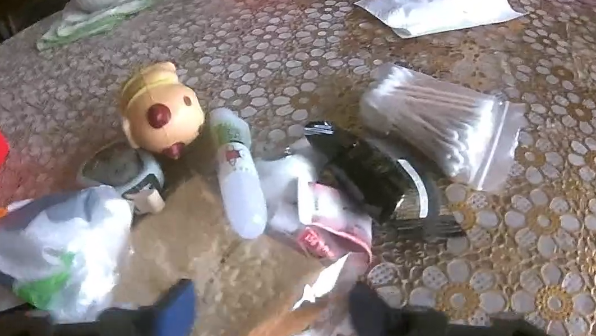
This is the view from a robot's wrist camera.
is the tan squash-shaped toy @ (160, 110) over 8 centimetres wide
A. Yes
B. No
B.
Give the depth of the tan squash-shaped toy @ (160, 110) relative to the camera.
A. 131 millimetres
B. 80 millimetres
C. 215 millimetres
C.
